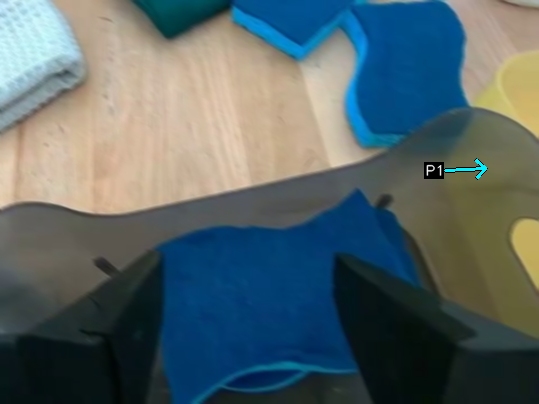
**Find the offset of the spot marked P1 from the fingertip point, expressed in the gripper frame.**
92 mm to the right / 20 mm up / 38 mm forward.

